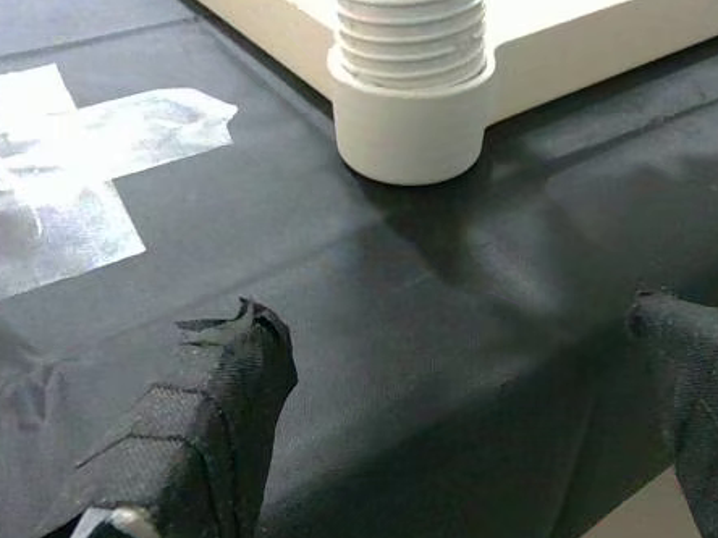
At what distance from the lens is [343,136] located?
0.225 metres

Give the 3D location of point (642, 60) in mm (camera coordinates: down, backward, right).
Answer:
(-91, -274, 123)

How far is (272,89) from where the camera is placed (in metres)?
0.277

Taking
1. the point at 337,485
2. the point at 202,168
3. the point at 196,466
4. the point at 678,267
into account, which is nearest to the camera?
the point at 196,466

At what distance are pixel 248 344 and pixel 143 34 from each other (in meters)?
0.281

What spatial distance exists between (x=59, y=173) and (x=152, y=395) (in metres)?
0.182

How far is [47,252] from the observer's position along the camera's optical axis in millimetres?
201

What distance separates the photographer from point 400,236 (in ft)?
0.651

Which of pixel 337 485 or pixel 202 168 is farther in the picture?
pixel 202 168

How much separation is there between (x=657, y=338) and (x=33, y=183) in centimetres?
20.7

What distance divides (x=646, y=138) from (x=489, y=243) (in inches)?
3.46

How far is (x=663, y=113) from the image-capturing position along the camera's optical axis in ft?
0.811

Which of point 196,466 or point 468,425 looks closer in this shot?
point 196,466

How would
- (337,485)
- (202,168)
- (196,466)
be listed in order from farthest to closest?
(202,168)
(337,485)
(196,466)

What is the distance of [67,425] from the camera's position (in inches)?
5.99

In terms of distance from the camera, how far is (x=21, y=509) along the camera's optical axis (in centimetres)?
13.6

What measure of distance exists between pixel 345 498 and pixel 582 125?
0.555 ft

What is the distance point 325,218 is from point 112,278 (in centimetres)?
6.4

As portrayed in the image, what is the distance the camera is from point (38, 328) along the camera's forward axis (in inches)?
6.97

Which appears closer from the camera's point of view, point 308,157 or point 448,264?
point 448,264

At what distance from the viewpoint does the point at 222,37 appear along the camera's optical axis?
0.321 metres

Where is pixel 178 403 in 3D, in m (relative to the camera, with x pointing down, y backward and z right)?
(0.015, -0.075, -0.020)

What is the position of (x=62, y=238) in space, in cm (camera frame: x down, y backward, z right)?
(-0.9, -20.6, -8.9)
